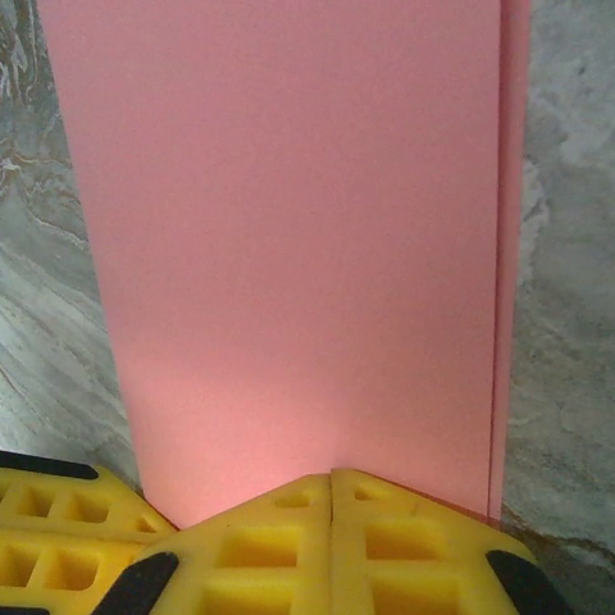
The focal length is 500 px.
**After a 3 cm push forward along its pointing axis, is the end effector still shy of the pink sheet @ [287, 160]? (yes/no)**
no

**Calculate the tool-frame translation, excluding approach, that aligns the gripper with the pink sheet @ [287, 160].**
left 0.8 cm and up 5.8 cm

